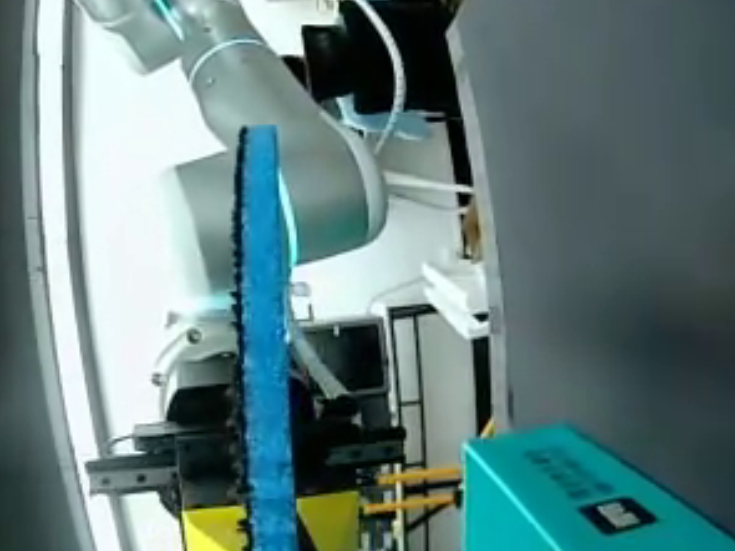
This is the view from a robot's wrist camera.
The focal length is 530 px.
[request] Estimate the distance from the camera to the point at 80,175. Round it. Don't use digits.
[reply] Two hundred ninety-seven centimetres.
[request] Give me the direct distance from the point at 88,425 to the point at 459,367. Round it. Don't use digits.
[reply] Two hundred twenty-six centimetres.
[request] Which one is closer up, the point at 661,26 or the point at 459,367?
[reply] The point at 661,26.
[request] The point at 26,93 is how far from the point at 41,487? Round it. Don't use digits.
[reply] Two hundred forty-four centimetres.
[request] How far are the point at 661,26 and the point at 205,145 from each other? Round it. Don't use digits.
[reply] Two hundred ninety-eight centimetres.
